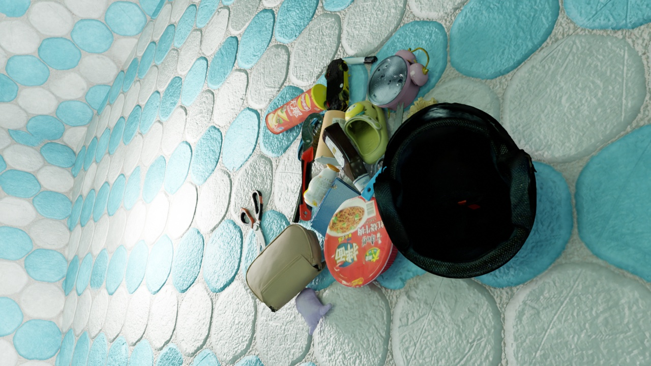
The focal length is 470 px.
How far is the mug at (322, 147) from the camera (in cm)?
112.7
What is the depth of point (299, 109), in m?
1.25
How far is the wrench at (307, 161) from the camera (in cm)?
117.1
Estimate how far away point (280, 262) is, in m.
1.06
